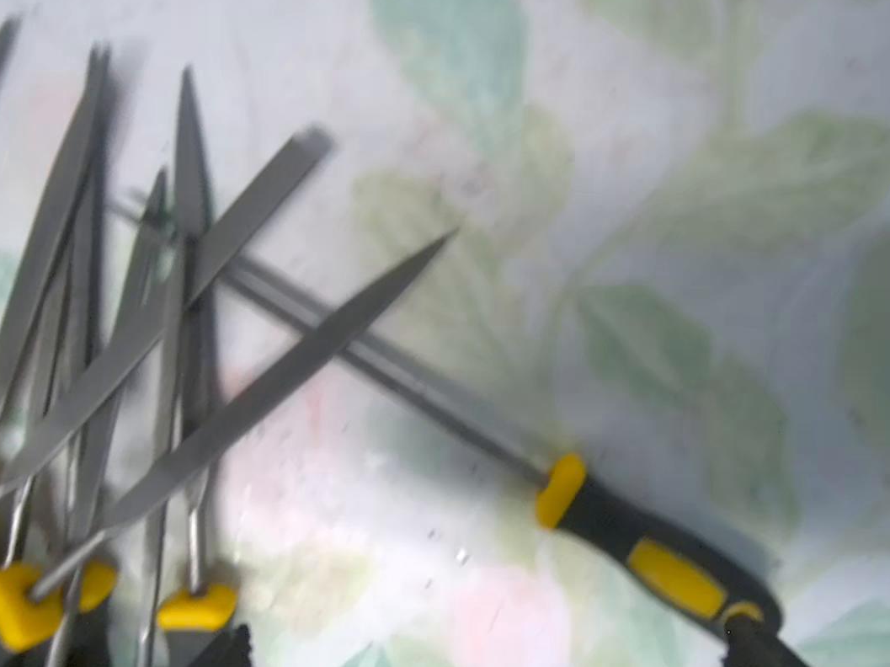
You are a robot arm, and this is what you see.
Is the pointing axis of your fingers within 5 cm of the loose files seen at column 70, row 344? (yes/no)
no
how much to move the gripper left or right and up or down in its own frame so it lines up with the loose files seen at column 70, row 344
left 9.7 cm and up 2.2 cm
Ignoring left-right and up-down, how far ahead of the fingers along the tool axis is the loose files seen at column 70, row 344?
5.6 cm
